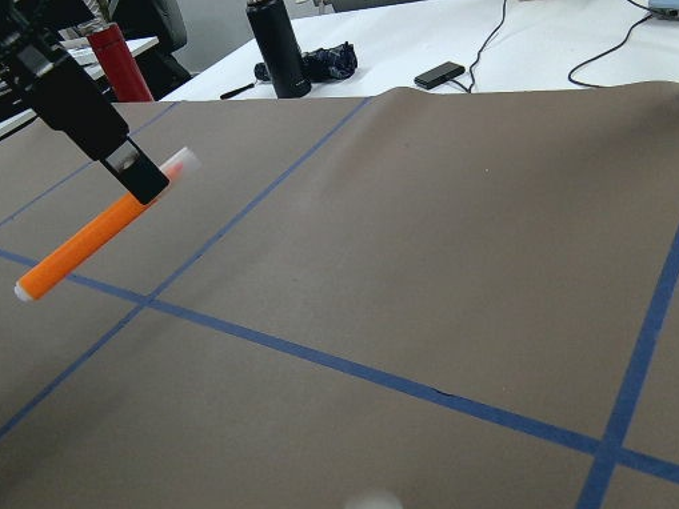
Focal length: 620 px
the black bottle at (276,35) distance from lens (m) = 1.094
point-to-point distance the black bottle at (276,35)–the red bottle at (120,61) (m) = 0.320
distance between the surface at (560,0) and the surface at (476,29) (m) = 0.160
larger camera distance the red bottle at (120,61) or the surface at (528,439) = red bottle at (120,61)
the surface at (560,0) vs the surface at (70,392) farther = surface at (560,0)
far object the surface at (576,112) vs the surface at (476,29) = surface at (476,29)
